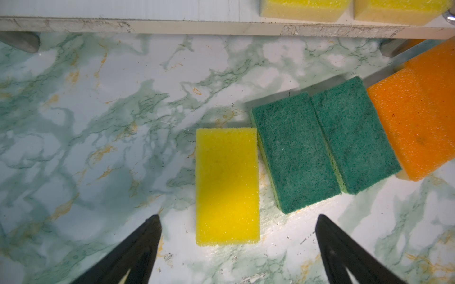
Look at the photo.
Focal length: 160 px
Judging by the photo, is the green sponge at [365, 162] more to the left or more to the right than the yellow sponge at [226, 147]?
A. left B. right
Answer: B
Considering the gripper fingers open to 4 in, is the green sponge at [365, 162] narrow enough to fit between them?
A. Yes B. No
Answer: A
Looking at this image, is the yellow sponge at [226, 147] narrow enough for a gripper whose fingers open to 4 in?
A. Yes B. No
Answer: A
